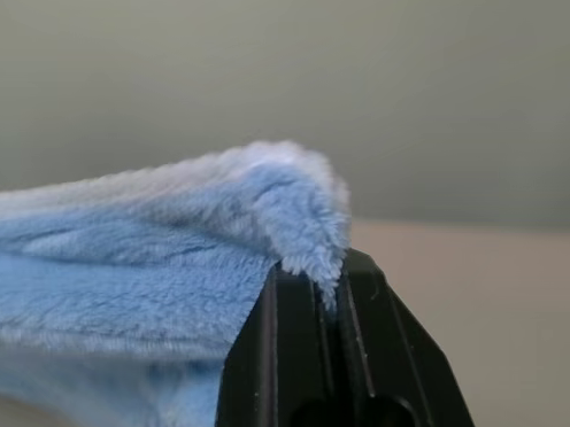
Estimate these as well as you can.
farthest of the spot at pixel (402, 320) and the spot at pixel (130, 395): The spot at pixel (130, 395).
the spot at pixel (220, 250) z distance from camera: 9.9 cm.
the spot at pixel (220, 250)–the spot at pixel (290, 269) distance: 2.3 cm.
far object the spot at pixel (290, 269) vs the spot at pixel (98, 206): The spot at pixel (98, 206).
the spot at pixel (115, 239) depth estimate: 10.4 cm.
